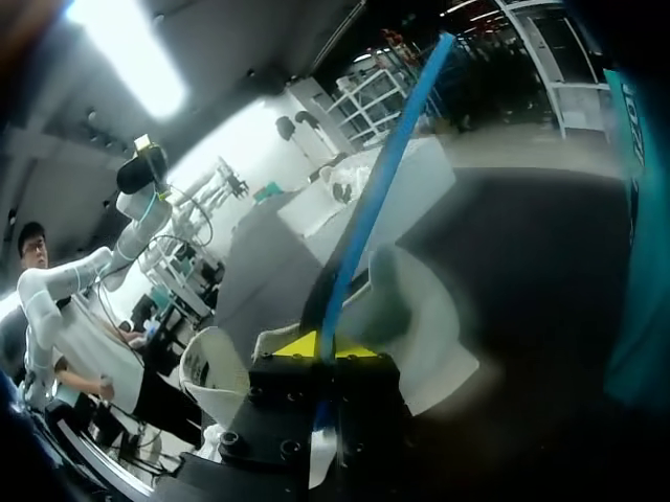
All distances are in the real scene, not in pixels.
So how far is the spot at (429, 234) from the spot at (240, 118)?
469.1 cm
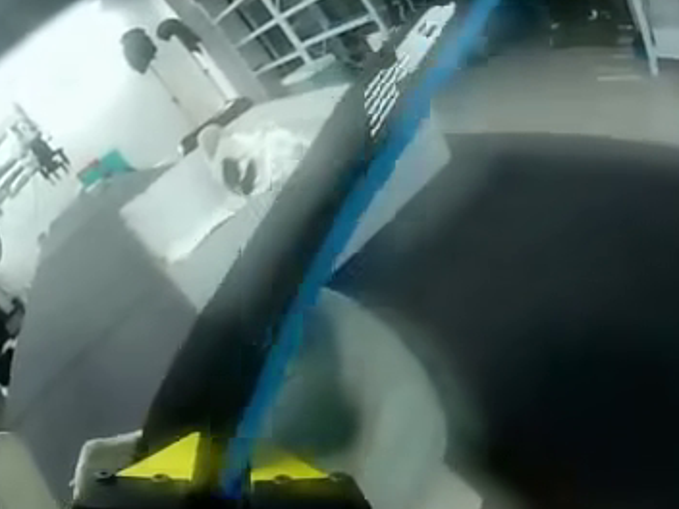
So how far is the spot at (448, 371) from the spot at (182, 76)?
471.1 cm
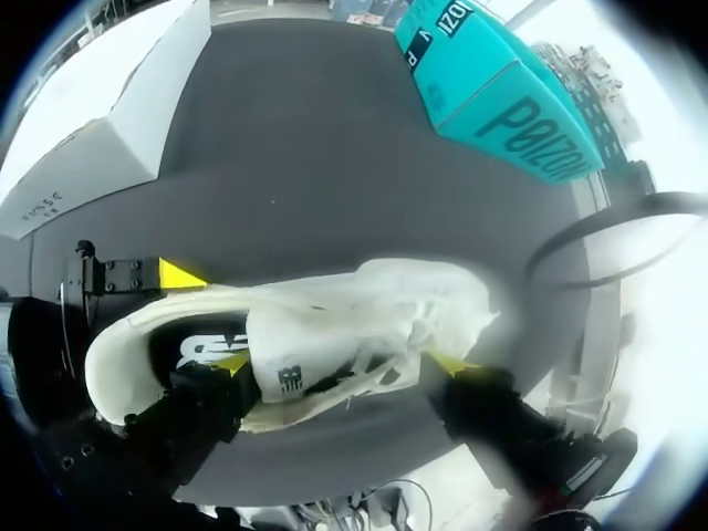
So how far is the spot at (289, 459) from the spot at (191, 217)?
24.5 cm
